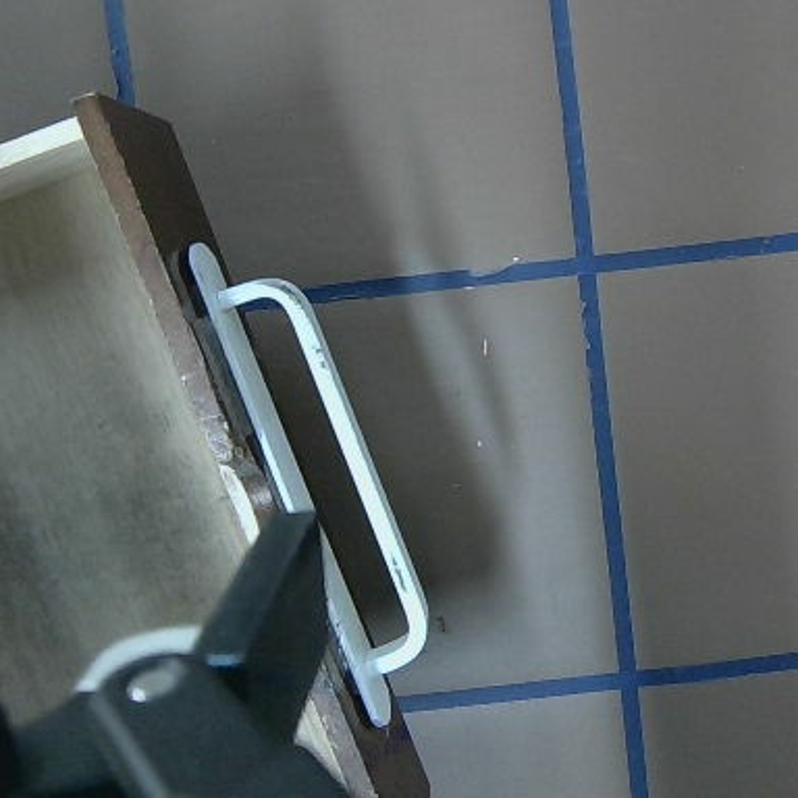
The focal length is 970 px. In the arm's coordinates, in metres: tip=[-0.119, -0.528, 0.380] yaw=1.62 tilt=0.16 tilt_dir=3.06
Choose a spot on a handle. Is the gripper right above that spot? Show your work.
Handle: at (368, 661)
Where the gripper would land: (567, 335)
Offset right in the image: about -0.084 m
Offset up in the image: about -0.121 m
Image right, in the arm's axes = (cos(yaw), sin(yaw)) = (cos(1.62), sin(1.62)) = (-0.049, 0.999)
Image up, in the arm's axes = (-sin(yaw), cos(yaw)) = (-0.999, -0.049)
Move = offset right * image right + offset up * image up = -0.084 * (-0.049, 0.999) + (-0.121) * (-0.999, -0.049) = (0.125, -0.078) m
Goal = tip + move = (-0.119, -0.528) + (0.125, -0.078) = (0.006, -0.606) m
Length of the move = sqrt(0.125^2 + (-0.078)^2) = 0.147 m
Lined up (within 0.02 m)? 0.147 >= 0.02, so no
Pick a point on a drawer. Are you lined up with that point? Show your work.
Drawer: at (67, 497)
Where the gripper would land: (567, 335)
Offset right in the image: about -0.216 m
Offset up in the image: about -0.057 m
Image right, in the arm's axes = (cos(yaw), sin(yaw)) = (cos(1.62), sin(1.62)) = (-0.049, 0.999)
Image up, in the arm's axes = (-sin(yaw), cos(yaw)) = (-0.999, -0.049)
Move = offset right * image right + offset up * image up = -0.216 * (-0.049, 0.999) + (-0.057) * (-0.999, -0.049) = (0.068, -0.213) m
Goal = tip + move = (-0.119, -0.528) + (0.068, -0.213) = (-0.051, -0.741) m
Length of the move = sqrt(0.068^2 + (-0.213)^2) = 0.224 m
Lined up (within 0.02 m)? 0.224 >= 0.02, so no
